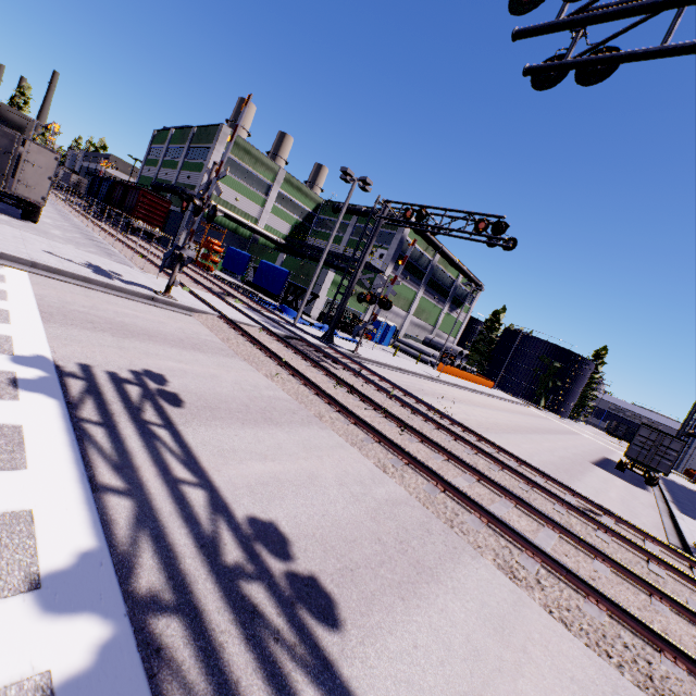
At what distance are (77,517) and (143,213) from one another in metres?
40.9

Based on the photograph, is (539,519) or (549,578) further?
(539,519)

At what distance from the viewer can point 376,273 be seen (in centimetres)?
4125

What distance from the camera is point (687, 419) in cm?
7544

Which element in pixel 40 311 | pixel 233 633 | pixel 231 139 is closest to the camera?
pixel 233 633

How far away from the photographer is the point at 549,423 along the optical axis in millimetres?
39469

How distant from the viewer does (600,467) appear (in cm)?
2206

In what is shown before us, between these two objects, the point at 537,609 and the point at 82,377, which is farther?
the point at 82,377

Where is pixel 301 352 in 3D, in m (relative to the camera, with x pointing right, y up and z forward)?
(-1.81, -0.19, 13.64)

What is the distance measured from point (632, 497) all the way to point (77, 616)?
21.3m

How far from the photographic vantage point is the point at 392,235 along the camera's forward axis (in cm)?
4106

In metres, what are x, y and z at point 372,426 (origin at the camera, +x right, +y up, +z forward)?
(0.59, -1.89, 8.32)

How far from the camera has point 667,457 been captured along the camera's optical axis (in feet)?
68.2

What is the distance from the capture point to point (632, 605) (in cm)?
575

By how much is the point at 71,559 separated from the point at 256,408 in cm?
451

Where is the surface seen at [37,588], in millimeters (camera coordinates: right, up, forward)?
(-2176, -1689, 2439)

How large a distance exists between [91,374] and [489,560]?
22.8 ft

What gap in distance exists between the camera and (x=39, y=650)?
6.99 feet

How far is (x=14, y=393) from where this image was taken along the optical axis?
4359 mm

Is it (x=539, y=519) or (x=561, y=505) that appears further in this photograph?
(x=561, y=505)

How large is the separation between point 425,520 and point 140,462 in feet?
14.3

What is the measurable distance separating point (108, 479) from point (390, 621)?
10.7 ft

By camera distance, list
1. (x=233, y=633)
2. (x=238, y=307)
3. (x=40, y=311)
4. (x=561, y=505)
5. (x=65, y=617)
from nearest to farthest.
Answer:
(x=65, y=617) → (x=233, y=633) → (x=40, y=311) → (x=561, y=505) → (x=238, y=307)
